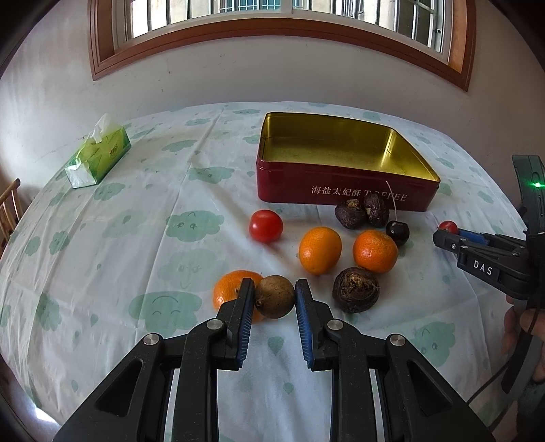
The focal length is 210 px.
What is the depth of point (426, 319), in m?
0.141
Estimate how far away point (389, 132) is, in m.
0.313
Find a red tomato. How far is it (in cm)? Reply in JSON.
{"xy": [265, 227], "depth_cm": 18.2}
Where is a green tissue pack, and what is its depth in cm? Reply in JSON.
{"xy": [103, 148], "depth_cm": 27.1}
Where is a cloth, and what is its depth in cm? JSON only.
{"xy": [142, 258], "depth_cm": 18.0}
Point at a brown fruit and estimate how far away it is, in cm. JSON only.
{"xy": [275, 293], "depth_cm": 11.0}
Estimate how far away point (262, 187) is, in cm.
22.2
